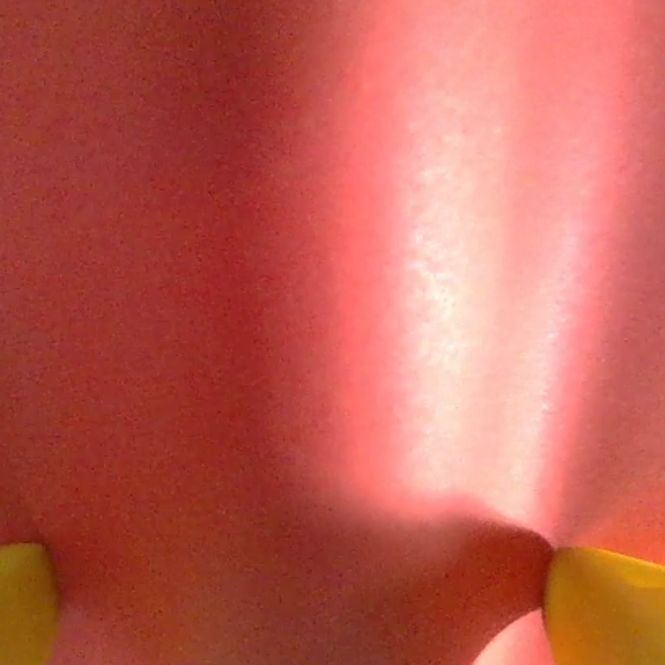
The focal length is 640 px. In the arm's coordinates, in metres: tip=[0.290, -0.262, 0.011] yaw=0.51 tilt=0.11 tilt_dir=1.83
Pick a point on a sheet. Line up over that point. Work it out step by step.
Sheet: pixel (192, 192)
Going straight down, the gripper lands at: (300, 577)
Error right in the image ≈ -0.012 m
Error up in the image ≈ 0.056 m
Image right, in the arm's axes = (cos(yaw), sin(yaw)) = (cos(0.51), sin(0.51)) = (0.873, 0.488)
Image up, in the arm's axes = (-sin(yaw), cos(yaw)) = (-0.488, 0.873)
Move = error right · image right + error up · image up = -0.012 · (0.873, 0.488) + 0.056 · (-0.488, 0.873) = (-0.038, 0.043) m
Target = tip + move = (0.290, -0.262) + (-0.038, 0.043) = (0.252, -0.219) m
Length of the move = √((-0.038)² + 0.043²) = 0.057 m
Already lined up (within 0.02 m)? 0.057 ≥ 0.02, so no
